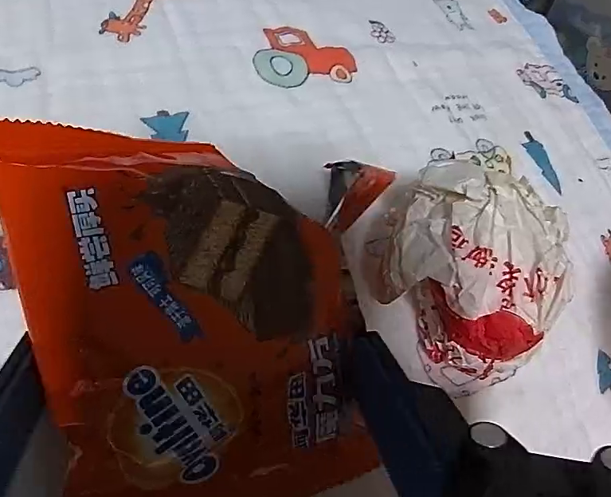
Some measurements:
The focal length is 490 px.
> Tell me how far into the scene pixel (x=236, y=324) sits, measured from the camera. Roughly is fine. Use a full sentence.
The z-distance from the camera to pixel (x=236, y=324) is 4 inches.
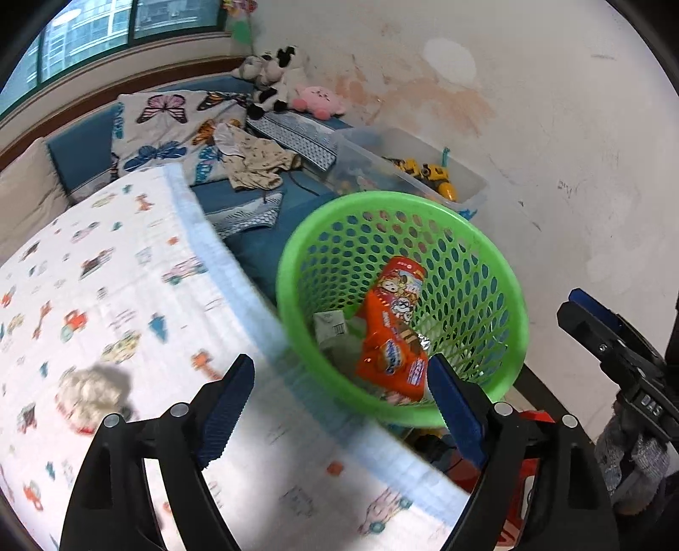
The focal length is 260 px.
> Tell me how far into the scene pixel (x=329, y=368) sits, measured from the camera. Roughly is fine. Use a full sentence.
The z-distance from the camera to pixel (x=329, y=368) is 7 inches.
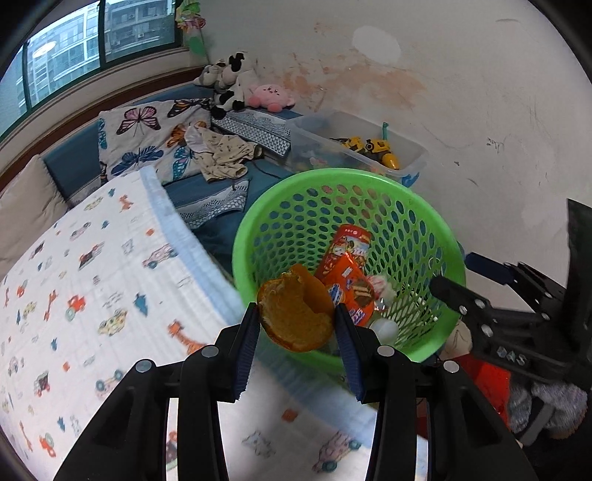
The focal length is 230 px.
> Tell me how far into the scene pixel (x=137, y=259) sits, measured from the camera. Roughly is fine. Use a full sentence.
The z-distance from the camera to pixel (x=137, y=259) is 10 inches.
